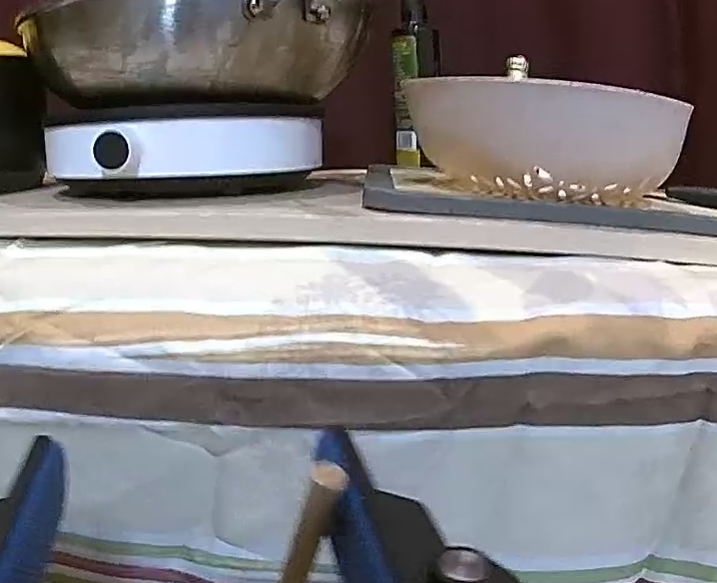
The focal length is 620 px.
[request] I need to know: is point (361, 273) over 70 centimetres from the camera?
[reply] no
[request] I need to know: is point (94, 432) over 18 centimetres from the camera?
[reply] yes
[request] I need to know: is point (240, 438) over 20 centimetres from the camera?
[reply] yes
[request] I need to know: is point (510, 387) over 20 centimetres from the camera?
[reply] yes
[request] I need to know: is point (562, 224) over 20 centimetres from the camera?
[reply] yes
